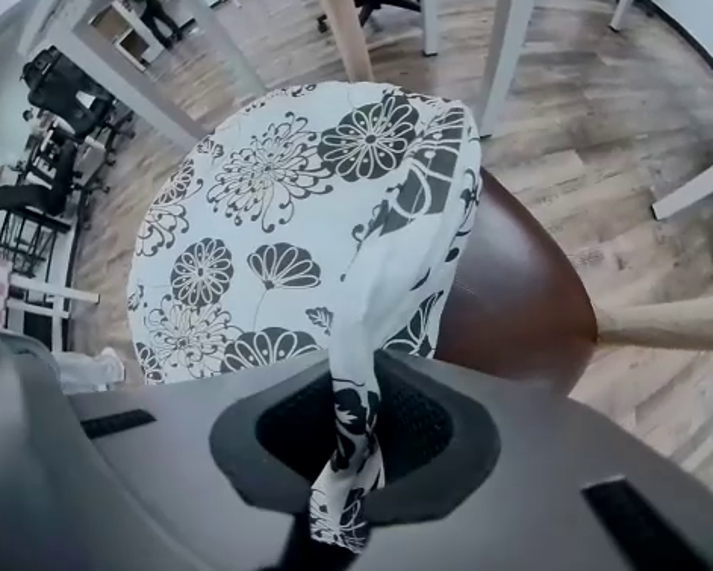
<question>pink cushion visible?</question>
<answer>no</answer>
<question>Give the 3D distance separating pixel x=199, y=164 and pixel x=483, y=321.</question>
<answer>304 mm</answer>
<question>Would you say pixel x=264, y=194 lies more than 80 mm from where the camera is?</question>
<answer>yes</answer>
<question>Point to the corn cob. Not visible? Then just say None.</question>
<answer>None</answer>
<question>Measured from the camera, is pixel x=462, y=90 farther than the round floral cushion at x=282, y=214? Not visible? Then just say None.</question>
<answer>yes</answer>
